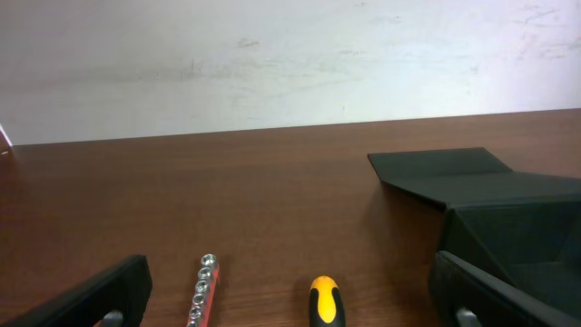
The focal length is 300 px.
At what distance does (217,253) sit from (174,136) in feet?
1.138

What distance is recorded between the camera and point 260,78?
55.9 cm

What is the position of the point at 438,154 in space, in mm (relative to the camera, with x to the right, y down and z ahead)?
(247, -16, 492)

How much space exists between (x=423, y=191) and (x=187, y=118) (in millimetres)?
448

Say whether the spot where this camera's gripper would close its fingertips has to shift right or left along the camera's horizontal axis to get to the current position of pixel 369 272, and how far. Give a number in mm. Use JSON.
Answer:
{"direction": "right", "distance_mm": 80}

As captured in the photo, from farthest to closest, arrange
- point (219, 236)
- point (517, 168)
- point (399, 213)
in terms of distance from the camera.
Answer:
1. point (517, 168)
2. point (399, 213)
3. point (219, 236)

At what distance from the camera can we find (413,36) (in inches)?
21.43

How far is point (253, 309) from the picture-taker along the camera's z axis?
266 mm

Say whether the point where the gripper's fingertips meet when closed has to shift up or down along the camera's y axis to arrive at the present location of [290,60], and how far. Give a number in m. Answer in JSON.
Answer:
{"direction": "up", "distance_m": 0.227}

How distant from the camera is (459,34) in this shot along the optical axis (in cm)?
54.9

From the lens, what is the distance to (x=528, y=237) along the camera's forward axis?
27.3cm

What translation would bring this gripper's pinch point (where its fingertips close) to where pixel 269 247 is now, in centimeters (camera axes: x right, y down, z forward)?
(-2.4, 5.9, 23.5)

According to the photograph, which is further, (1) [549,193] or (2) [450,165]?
(2) [450,165]

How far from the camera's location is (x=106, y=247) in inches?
13.29

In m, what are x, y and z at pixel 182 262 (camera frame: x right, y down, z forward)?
(-0.117, 0.106, 0.315)

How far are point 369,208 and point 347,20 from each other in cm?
34.4

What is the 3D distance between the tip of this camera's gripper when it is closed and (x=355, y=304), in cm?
20.4

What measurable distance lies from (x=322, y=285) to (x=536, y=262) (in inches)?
8.62

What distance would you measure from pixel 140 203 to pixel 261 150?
215 mm

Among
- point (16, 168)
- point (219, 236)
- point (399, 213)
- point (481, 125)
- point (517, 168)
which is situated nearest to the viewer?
point (219, 236)

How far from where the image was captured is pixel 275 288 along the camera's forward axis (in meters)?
0.284

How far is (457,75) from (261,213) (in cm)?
48.7

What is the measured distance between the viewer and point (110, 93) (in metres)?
0.548

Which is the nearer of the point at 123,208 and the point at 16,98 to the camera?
the point at 123,208

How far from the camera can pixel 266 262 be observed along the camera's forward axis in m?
0.313

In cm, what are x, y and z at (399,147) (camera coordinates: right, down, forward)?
(19.1, -3.0, 52.0)
